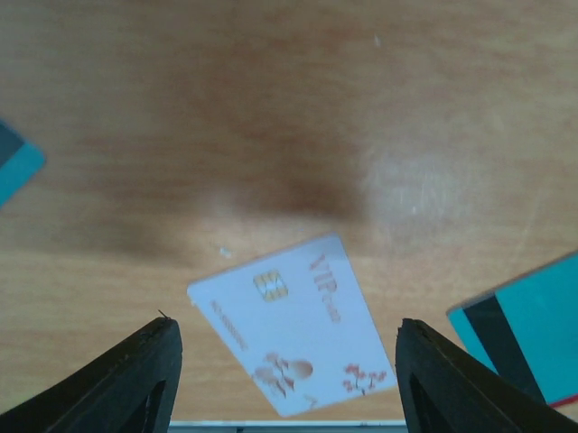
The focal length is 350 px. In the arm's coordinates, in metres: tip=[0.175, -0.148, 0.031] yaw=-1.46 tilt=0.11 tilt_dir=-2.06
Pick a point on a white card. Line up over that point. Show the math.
White card: at (290, 313)
Where the gripper would land: (282, 277)
Gap right in the picture ≈ 0.003 m
Gap up in the picture ≈ -0.016 m
Picture right, in the arm's axes = (cos(yaw), sin(yaw)) = (cos(-1.46), sin(-1.46)) = (0.111, -0.994)
Picture up, in the arm's axes = (-sin(yaw), cos(yaw)) = (0.994, 0.111)
Move = gap right × picture right + gap up × picture up = 0.003 × (0.111, -0.994) + (-0.016) × (0.994, 0.111) = (-0.016, -0.005) m
Goal = tip + move = (0.175, -0.148) + (-0.016, -0.005) = (0.159, -0.153) m
Distance to move = √((-0.016)² + (-0.005)²) = 0.017 m
Lined up before moving (within 0.02 m)? 0.017 < 0.02, so yes
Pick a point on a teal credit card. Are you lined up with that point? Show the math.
Teal credit card: at (23, 158)
Where the gripper would land: (282, 277)
Gap right in the picture ≈ -0.069 m
Gap up in the picture ≈ 0.044 m
Picture right, in the arm's axes = (cos(yaw), sin(yaw)) = (cos(-1.46), sin(-1.46)) = (0.111, -0.994)
Picture up, in the arm's axes = (-sin(yaw), cos(yaw)) = (0.994, 0.111)
Move = gap right × picture right + gap up × picture up = -0.069 × (0.111, -0.994) + 0.044 × (0.994, 0.111) = (0.036, 0.073) m
Goal = tip + move = (0.175, -0.148) + (0.036, 0.073) = (0.211, -0.075) m
Distance to move = √(0.036² + 0.073²) = 0.081 m
Lined up (within 0.02 m)? 0.081 ≥ 0.02, so no
